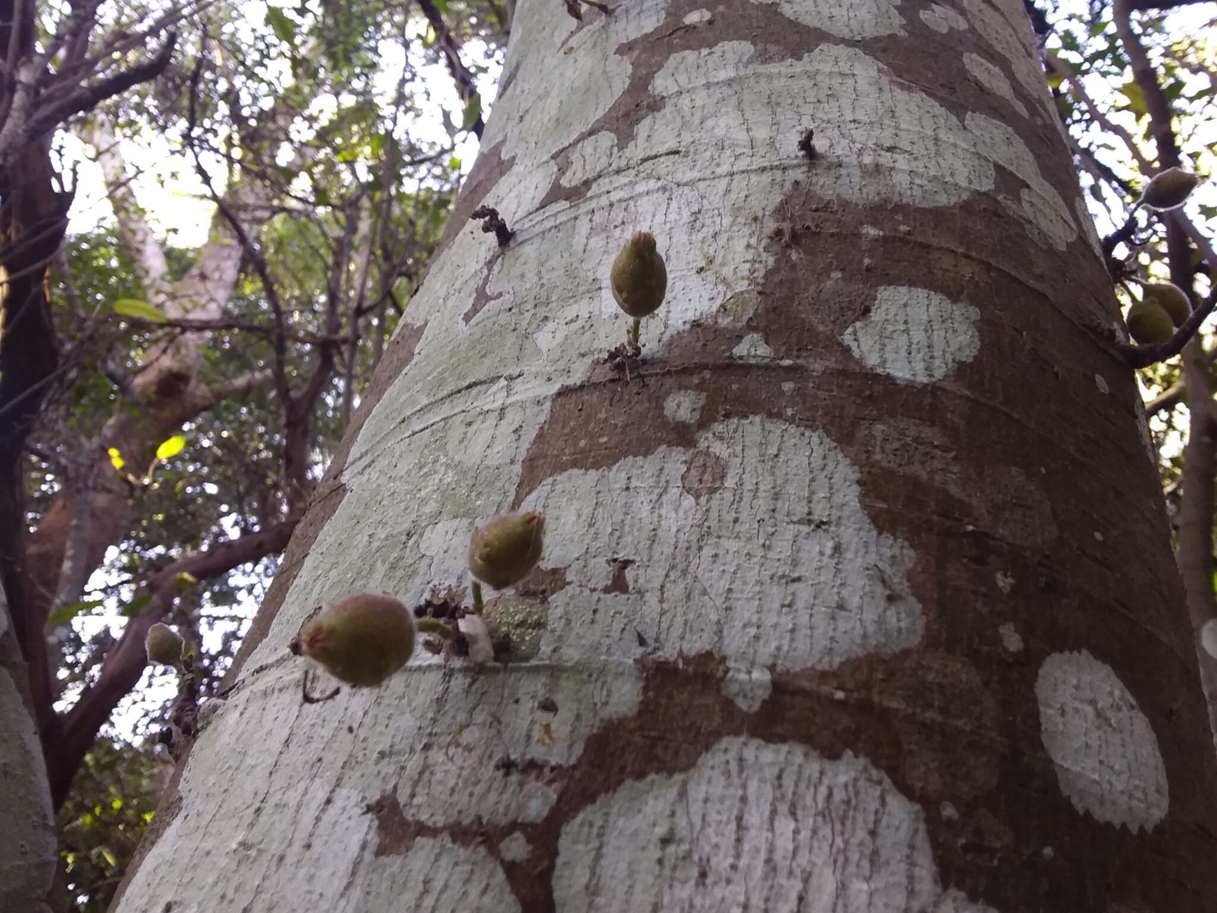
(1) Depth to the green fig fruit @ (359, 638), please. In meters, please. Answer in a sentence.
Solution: The distance from the camera to the green fig fruit @ (359, 638) is 0.336 m.
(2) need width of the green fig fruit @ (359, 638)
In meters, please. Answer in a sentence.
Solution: The width of the green fig fruit @ (359, 638) is 0.023 m.
